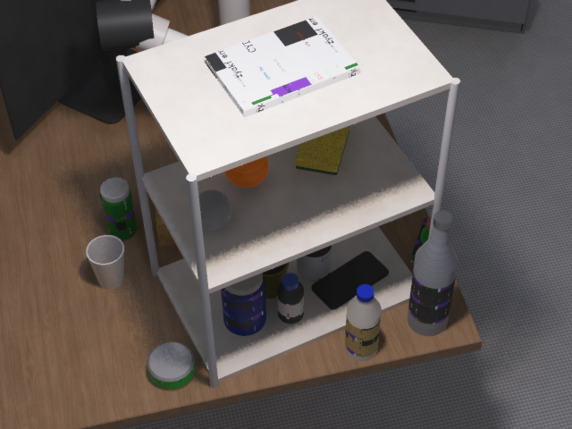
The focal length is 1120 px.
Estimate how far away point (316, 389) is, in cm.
285.2
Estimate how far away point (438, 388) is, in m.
2.850
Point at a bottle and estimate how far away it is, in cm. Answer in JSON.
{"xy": [363, 324], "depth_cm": 196.6}
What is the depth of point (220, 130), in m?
1.657
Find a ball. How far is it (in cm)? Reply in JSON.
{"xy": [214, 209], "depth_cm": 184.1}
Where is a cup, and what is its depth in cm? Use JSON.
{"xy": [107, 260], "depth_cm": 217.6}
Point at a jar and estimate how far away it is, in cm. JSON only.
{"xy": [118, 208], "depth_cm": 216.2}
